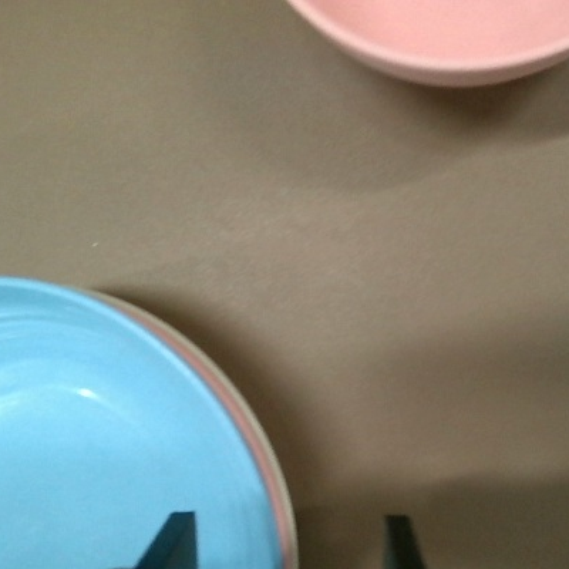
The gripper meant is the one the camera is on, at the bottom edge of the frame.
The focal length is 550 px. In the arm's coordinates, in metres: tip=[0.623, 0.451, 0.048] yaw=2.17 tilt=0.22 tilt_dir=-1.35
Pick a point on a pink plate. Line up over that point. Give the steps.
Pink plate: pixel (273, 492)
Where the gripper would land: (326, 494)
Error right in the picture ≈ -0.012 m
Error up in the picture ≈ 0.009 m
Picture right, in the arm's axes = (cos(yaw), sin(yaw)) = (cos(2.17), sin(2.17)) = (-0.564, 0.826)
Picture up, in the arm's axes = (-sin(yaw), cos(yaw)) = (-0.826, -0.564)
Move = error right × picture right + error up × picture up = -0.012 × (-0.564, 0.826) + 0.009 × (-0.826, -0.564) = (-0.001, -0.015) m
Target = tip + move = (0.623, 0.451) + (-0.001, -0.015) = (0.622, 0.436) m
Distance to move = √((-0.001)² + (-0.015)²) = 0.015 m
Lined up before the move (within 0.02 m)? 0.015 < 0.02, so yes
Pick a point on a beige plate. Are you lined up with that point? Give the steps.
Beige plate: pixel (286, 528)
Where the gripper would land: (326, 494)
Error right in the picture ≈ -0.009 m
Error up in the picture ≈ -0.004 m
Picture right, in the arm's axes = (cos(yaw), sin(yaw)) = (cos(2.17), sin(2.17)) = (-0.564, 0.826)
Picture up, in the arm's axes = (-sin(yaw), cos(yaw)) = (-0.826, -0.564)
Move = error right × picture right + error up × picture up = -0.009 × (-0.564, 0.826) + (-0.004) × (-0.826, -0.564) = (0.008, -0.005) m
Target = tip + move = (0.623, 0.451) + (0.008, -0.005) = (0.631, 0.446) m
Distance to move = √(0.008² + (-0.005)²) = 0.009 m
Lined up (within 0.02 m)? 0.009 < 0.02, so yes
